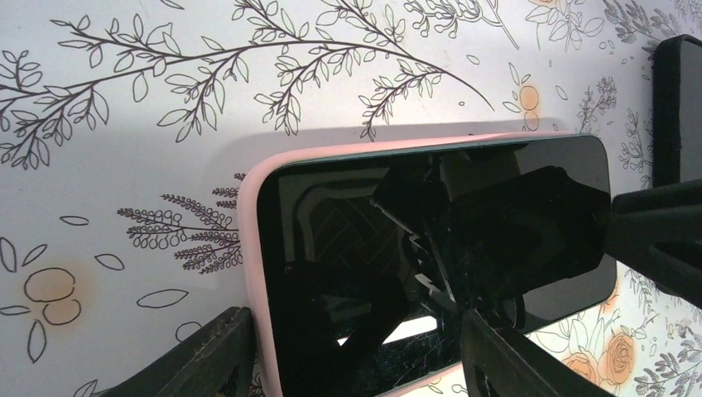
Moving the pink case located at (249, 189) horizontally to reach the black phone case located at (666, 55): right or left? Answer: right
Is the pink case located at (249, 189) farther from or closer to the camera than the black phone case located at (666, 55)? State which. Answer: closer
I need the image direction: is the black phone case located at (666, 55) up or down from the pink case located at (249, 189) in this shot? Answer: up
